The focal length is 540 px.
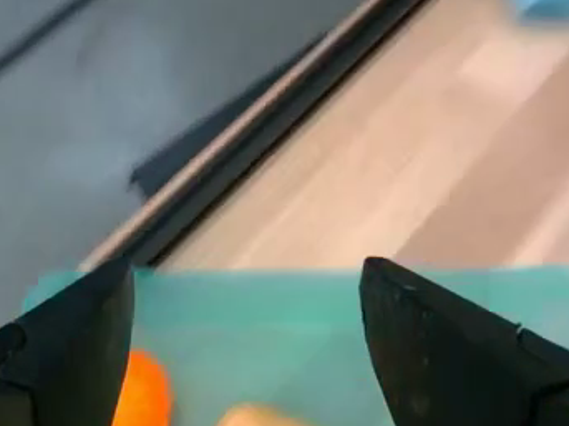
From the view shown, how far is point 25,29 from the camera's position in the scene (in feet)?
5.344

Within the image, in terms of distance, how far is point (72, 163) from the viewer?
1365 millimetres

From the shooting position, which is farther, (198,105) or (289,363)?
(198,105)

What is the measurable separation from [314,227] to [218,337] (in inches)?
3.33

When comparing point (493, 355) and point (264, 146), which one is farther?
point (264, 146)

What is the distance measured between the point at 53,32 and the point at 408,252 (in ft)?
5.392

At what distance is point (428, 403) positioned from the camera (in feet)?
0.280

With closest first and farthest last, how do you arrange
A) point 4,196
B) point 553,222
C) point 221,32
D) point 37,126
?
point 553,222, point 4,196, point 37,126, point 221,32

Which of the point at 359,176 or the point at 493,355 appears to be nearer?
the point at 493,355

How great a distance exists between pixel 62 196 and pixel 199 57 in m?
0.566

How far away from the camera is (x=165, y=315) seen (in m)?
0.292

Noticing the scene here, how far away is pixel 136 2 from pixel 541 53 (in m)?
1.539

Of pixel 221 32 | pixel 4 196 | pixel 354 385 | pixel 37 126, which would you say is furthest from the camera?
pixel 221 32

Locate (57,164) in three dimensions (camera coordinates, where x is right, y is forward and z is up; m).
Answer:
(-0.610, 1.364, 0.129)

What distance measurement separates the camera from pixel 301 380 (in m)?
0.286

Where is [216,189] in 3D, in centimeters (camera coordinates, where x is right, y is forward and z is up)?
(-4.2, 32.3, 1.4)

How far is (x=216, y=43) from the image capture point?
60.93 inches

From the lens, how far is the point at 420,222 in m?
0.327

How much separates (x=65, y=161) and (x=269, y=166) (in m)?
1.182

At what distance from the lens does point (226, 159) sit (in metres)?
0.327

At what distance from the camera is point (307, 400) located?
0.924 ft

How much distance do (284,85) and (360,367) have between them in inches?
7.10

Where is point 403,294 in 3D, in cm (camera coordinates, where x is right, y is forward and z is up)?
(1.9, 9.2, -1.3)
